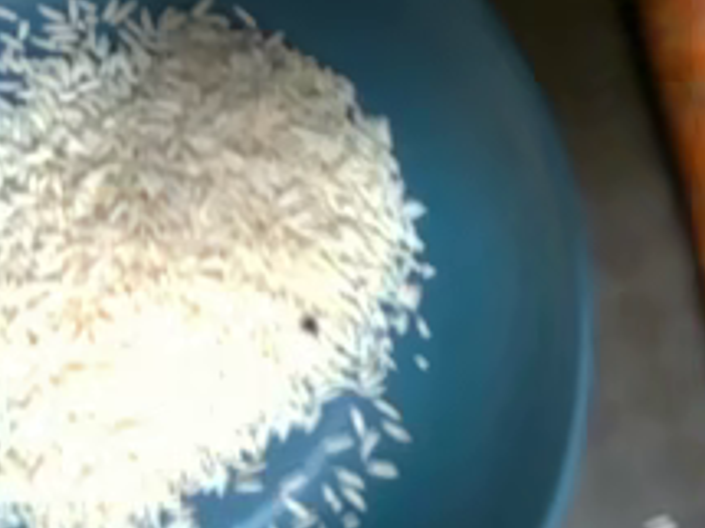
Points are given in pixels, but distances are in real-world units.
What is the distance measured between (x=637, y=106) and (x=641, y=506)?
0.303ft

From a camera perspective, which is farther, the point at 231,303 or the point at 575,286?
the point at 231,303

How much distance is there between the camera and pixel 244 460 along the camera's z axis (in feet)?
0.778

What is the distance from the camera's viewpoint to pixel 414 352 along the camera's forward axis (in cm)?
23.2

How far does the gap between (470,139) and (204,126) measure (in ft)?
0.193

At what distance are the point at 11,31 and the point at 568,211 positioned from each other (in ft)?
0.422

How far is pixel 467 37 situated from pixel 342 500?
0.104 metres

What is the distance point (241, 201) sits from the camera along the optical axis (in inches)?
9.10

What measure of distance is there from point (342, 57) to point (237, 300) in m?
0.056

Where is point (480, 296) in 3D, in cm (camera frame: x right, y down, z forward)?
(2.7, 0.7, 21.9)

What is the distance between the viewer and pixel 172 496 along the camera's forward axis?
9.38 inches

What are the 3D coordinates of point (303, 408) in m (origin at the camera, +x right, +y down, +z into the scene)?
(-0.010, 0.031, 0.236)

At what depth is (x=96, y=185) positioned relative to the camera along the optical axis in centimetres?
23.5

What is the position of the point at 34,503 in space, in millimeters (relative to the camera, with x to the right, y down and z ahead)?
(-67, 52, 240)

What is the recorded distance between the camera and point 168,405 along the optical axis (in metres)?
0.236

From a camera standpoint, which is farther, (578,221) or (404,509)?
(404,509)

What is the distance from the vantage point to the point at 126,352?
0.236m

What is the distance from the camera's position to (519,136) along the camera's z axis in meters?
0.196

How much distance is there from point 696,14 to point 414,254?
78mm

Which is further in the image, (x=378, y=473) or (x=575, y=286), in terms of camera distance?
(x=378, y=473)

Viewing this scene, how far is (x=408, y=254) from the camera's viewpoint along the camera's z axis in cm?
23.4
